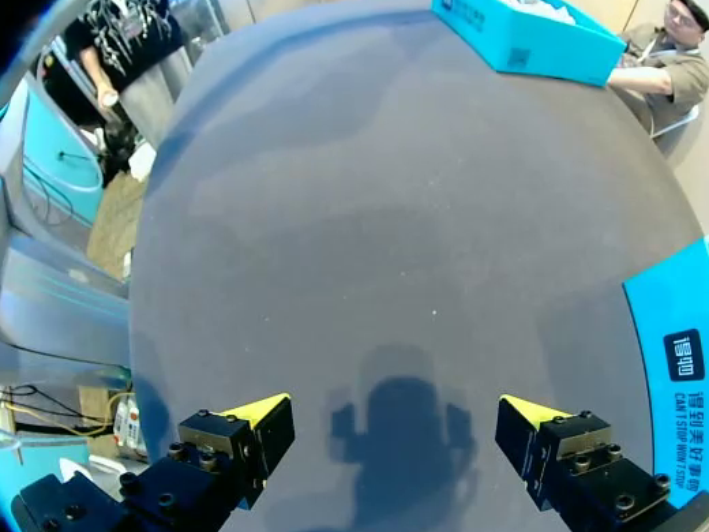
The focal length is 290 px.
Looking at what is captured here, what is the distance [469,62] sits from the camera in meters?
0.400

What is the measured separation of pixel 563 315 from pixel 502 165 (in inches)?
7.67

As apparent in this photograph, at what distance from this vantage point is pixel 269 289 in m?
0.293

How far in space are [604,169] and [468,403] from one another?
390mm

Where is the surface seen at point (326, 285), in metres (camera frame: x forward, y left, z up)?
(0.285, 0.028, -0.019)

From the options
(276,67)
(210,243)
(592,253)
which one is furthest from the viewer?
(276,67)

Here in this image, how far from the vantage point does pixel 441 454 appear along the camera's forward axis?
211 mm

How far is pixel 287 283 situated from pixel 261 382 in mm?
105

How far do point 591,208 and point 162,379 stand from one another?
1.910 feet

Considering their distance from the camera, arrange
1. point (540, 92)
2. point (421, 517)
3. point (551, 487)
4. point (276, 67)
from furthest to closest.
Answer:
point (276, 67)
point (540, 92)
point (421, 517)
point (551, 487)

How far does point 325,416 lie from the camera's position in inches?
9.47

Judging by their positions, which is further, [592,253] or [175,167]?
[175,167]

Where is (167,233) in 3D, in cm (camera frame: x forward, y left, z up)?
(34.9, 27.2, 5.2)

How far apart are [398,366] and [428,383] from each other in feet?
0.106

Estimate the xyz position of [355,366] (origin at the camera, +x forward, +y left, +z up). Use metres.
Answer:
(0.253, 0.001, -0.092)

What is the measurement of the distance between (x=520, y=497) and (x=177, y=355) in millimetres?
407

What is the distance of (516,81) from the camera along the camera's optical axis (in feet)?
1.220

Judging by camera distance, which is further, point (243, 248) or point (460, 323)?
point (243, 248)

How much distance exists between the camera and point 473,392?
0.746 feet

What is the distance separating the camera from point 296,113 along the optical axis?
389 mm

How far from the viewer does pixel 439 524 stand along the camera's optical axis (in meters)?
0.183

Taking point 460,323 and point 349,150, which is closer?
point 460,323

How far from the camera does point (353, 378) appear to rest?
250 millimetres
